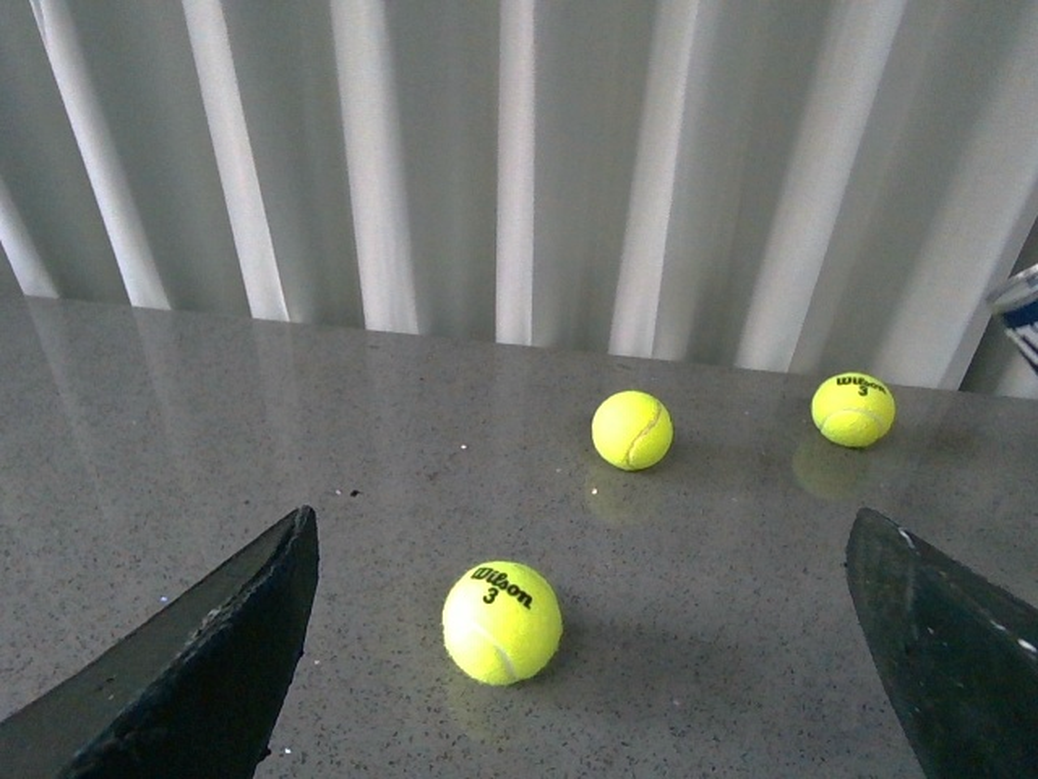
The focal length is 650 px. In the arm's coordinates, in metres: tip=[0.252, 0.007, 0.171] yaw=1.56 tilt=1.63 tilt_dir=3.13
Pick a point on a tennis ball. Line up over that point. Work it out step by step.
Tennis ball: pixel (501, 622)
Spot straight below the gripper: below the picture
Gap right in the picture ≈ -0.013 m
Gap up in the picture ≈ 0.173 m
Picture right, in the arm's axes = (cos(yaw), sin(yaw)) = (cos(1.56), sin(1.56)) = (0.011, 1.000)
Picture up, in the arm's axes = (-sin(yaw), cos(yaw)) = (-1.000, 0.011)
Move = gap right × picture right + gap up × picture up = -0.013 × (0.011, 1.000) + 0.173 × (-1.000, 0.011) = (-0.173, -0.011) m
Target = tip + move = (0.252, 0.007) + (-0.173, -0.011) = (0.079, -0.004) m
Distance to move = √((-0.173)² + (-0.011)²) = 0.173 m
Already lined up (within 0.02 m)? 0.173 ≥ 0.02, so no
